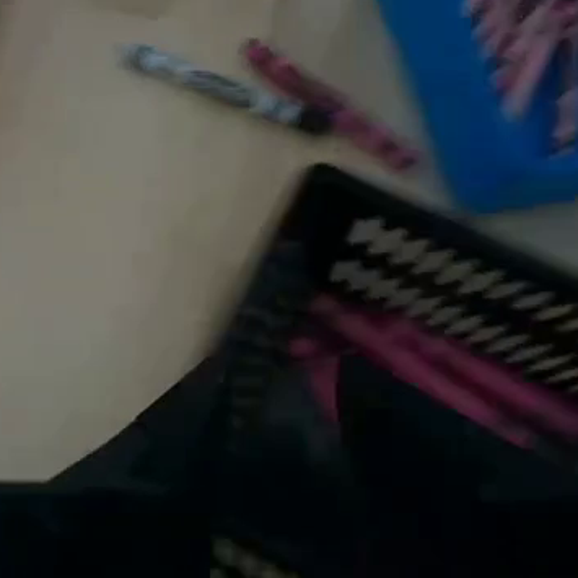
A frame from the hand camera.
Q: If the image is turned a quarter turn clockwise, does the magenta crayon at pixel (342, 118) end up higher or lower than the grey crayon at pixel (202, 85)?
A: lower
Q: If the grey crayon at pixel (202, 85) were nudged slightly to the left from the camera's view, would the grey crayon at pixel (202, 85) and the magenta crayon at pixel (342, 118) end up closer together or further apart?
A: further apart
